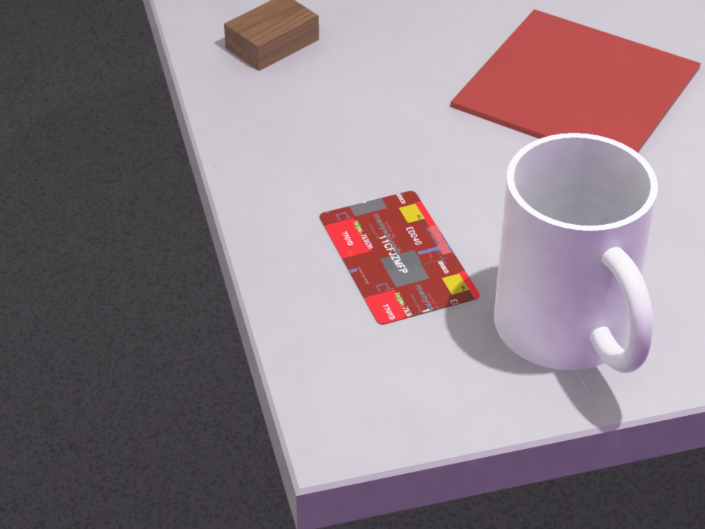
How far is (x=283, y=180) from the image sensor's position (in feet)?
2.688

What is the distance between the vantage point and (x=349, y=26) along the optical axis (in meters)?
0.923

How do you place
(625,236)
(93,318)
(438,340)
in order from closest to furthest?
(625,236), (438,340), (93,318)

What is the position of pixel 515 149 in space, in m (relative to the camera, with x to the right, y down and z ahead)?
(0.088, -0.062, 0.839)

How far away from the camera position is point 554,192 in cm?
72.8

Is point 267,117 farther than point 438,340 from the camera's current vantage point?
Yes

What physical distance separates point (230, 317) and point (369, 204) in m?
1.004

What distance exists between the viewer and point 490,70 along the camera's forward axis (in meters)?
0.885

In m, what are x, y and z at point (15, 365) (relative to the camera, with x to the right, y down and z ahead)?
(-0.379, 0.114, 1.736)

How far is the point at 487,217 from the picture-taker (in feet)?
2.620

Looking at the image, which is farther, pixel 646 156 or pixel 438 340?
pixel 646 156

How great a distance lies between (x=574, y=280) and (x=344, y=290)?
0.422 ft

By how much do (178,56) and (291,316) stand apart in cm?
22.5

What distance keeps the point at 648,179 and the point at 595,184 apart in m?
0.039

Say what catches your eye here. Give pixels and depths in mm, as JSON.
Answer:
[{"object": "card", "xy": [398, 257], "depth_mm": 775}, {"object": "tile", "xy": [576, 83], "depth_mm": 876}]

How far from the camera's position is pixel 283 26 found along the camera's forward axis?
2.928 ft

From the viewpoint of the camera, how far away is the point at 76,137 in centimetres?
203.4

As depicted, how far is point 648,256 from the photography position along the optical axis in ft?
2.549
